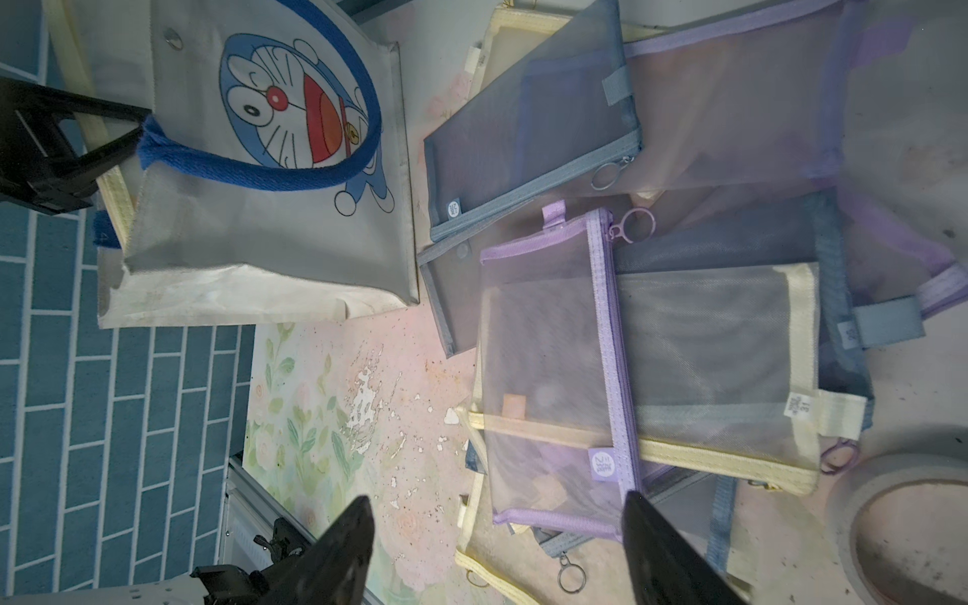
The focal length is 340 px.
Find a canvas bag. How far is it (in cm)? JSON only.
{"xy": [237, 215], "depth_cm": 26.7}
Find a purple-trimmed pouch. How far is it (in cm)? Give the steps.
Pixel: (559, 412)
Endpoints: (483, 380), (625, 366)
Apparent span = sqrt((625 - 483)^2 + (380 - 366)^2) = 143 px
Actual span ≈ 11.3 cm
Depth = focal length * actual span / apparent span = 340 * 11.3 / 143 = 26.9 cm
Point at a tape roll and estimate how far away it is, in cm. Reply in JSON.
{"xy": [845, 502], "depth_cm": 19.4}
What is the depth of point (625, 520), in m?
0.090
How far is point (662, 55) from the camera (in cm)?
26.4
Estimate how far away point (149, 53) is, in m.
0.224
